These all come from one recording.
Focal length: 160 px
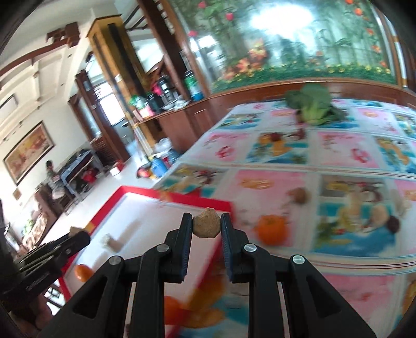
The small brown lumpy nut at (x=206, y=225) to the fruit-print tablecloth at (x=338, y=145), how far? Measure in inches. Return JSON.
{"estimate_in": 11}
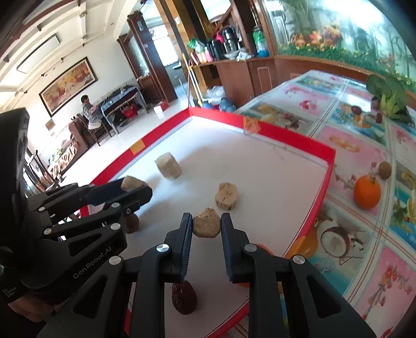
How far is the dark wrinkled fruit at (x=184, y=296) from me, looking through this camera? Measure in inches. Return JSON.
{"estimate_in": 4}
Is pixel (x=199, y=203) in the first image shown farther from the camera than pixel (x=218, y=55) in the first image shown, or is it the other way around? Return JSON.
{"estimate": "pixel (x=218, y=55) in the first image shown"}
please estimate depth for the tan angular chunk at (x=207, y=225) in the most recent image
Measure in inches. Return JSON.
{"estimate_in": 4}
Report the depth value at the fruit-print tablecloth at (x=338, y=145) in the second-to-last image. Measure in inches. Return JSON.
{"estimate_in": 9}
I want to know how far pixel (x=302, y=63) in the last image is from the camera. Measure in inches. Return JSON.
{"estimate_in": 32}
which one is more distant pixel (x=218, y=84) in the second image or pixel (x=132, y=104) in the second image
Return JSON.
{"estimate": "pixel (x=132, y=104) in the second image"}
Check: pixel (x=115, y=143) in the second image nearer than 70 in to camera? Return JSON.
{"estimate": false}
